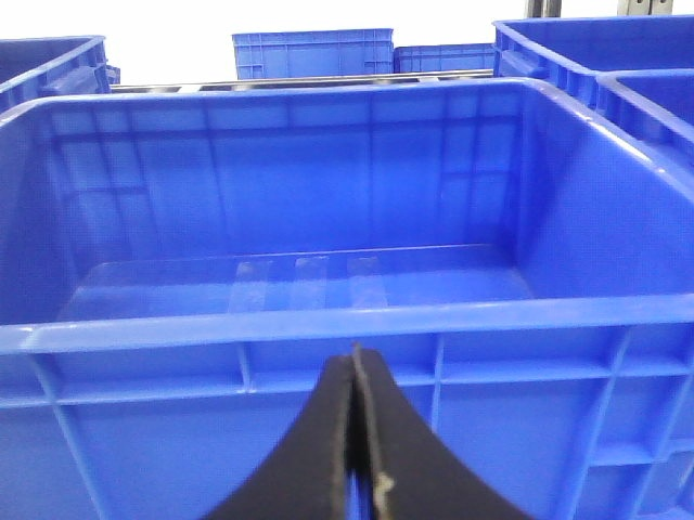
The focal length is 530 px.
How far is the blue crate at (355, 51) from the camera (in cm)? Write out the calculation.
Actual size ≈ 33.2 cm
Edges: (236, 56), (392, 50)
Size in pixels = sqrt((392 - 236)^2 + (56 - 50)^2) = 156 px
Depth = focal length * actual size / size in pixels = 530 * 33.2 / 156 = 112.8 cm
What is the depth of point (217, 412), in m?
0.192
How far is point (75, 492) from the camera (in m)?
0.209
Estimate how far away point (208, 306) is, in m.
0.432
